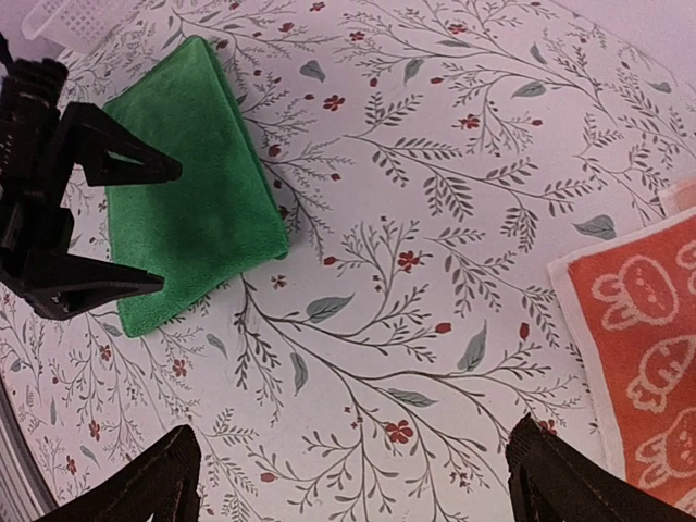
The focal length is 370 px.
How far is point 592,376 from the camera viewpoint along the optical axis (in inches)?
7.21

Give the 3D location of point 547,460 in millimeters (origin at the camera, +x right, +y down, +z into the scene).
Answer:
(48, 49, 71)

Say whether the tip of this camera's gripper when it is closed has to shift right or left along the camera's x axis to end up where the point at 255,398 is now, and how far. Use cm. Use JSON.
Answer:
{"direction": "left", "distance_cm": 6.4}

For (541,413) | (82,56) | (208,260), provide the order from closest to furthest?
(541,413)
(208,260)
(82,56)

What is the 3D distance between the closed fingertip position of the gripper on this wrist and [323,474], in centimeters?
14.2

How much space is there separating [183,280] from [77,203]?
20.8cm

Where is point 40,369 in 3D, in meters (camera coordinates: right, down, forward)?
(-0.325, 0.117, 0.284)

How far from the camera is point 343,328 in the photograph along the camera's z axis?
0.229 metres

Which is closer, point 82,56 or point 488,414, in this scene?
point 488,414

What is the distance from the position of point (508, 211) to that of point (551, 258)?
0.136 ft

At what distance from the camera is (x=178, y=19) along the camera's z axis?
0.380 metres

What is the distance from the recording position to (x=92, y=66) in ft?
1.344

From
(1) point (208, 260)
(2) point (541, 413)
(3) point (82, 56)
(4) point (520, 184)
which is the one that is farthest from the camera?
(3) point (82, 56)

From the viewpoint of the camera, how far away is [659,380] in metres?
0.168

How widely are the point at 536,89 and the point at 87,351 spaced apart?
0.441m

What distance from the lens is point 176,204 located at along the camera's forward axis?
0.880 ft

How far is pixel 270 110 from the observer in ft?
0.952

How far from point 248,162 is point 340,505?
245 millimetres

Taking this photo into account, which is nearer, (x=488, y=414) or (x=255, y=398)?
(x=488, y=414)

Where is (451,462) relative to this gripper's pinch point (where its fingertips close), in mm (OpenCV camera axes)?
(59, 69, 99)

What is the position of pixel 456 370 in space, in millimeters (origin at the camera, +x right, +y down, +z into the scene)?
(63, 66, 207)

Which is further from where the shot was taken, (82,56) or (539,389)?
(82,56)

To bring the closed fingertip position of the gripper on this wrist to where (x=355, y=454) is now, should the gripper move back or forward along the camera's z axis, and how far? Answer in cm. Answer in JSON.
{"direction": "forward", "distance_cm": 11.3}

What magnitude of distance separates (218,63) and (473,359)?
34.1 centimetres

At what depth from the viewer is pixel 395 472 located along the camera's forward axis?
7.79 inches

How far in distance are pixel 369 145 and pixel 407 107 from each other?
0.043 metres

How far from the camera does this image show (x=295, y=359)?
0.230 metres
